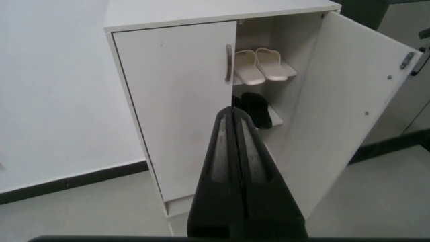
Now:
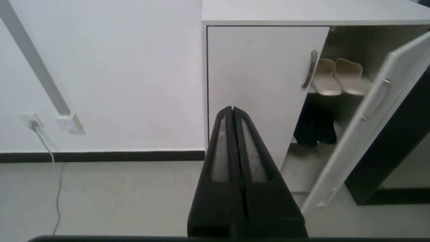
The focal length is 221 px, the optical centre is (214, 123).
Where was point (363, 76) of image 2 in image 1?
[282, 62]
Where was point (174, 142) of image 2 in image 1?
[118, 156]
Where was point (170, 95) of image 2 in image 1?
[102, 109]
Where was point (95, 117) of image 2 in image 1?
[16, 148]
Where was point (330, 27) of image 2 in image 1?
[237, 21]
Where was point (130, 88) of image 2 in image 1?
[51, 108]
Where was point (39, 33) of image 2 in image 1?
out of view
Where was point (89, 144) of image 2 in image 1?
[15, 179]
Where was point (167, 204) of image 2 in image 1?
[122, 223]
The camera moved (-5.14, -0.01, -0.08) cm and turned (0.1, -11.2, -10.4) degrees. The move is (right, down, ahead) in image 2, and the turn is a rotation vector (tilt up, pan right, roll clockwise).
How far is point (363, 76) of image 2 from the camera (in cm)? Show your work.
Match in image 1: (282, 62)
Lens distortion: small
Corrected for the turn = (282, 62) rotated by (-0.1, 11.2, 10.4) degrees = (344, 76)
Shift in x = 344 - 363 = -19 px
Pixels from centre = 344 - 214 = 130 px
Depth = (focal length × move right - pixels from centre × move ahead) / shift = (221 × (-5.14) - 130 × (-0.08)) / (-19) = (-1135.94 - (-10.4)) / (-19) = -1125.54 / (-19) = 59.2 cm
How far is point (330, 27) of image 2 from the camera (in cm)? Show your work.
Match in image 1: (237, 21)
Lens distortion: small
Corrected for the turn = (237, 21) rotated by (-0.1, 11.2, 10.4) degrees = (301, 27)
Shift in x = 301 - 330 = -29 px
Pixels from centre = 301 - 214 = 87 px
Depth = (focal length × move right - pixels from centre × move ahead) / shift = (221 × (-5.14) - 87 × (-0.08)) / (-29) = (-1135.94 - (-6.96)) / (-29) = -1128.98 / (-29) = 38.9 cm
